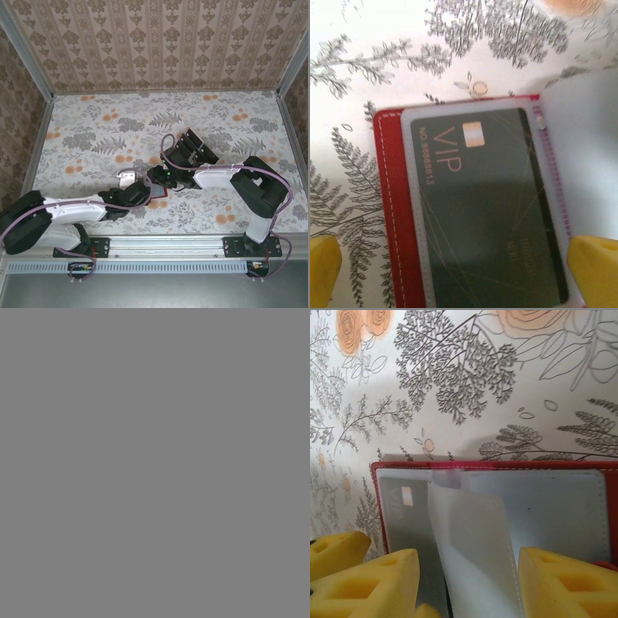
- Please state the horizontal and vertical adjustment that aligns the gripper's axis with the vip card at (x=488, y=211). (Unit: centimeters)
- Right 1.1 centimeters, up 0.4 centimeters.
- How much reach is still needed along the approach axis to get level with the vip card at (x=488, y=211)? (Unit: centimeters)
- 1.4 centimeters.
